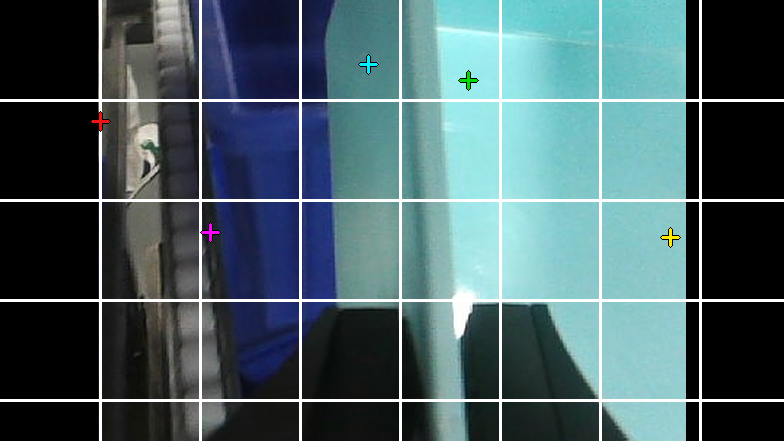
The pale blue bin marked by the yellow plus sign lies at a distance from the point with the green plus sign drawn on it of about 9 centimetres.
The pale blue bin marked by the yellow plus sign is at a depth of 23 centimetres.
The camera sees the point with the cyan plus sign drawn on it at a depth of 17 centimetres.
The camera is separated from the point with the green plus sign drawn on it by 25 centimetres.
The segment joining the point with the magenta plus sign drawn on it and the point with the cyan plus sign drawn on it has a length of 39 centimetres.
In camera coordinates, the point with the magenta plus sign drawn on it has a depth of 53 centimetres.
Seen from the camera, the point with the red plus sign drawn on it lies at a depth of 65 centimetres.
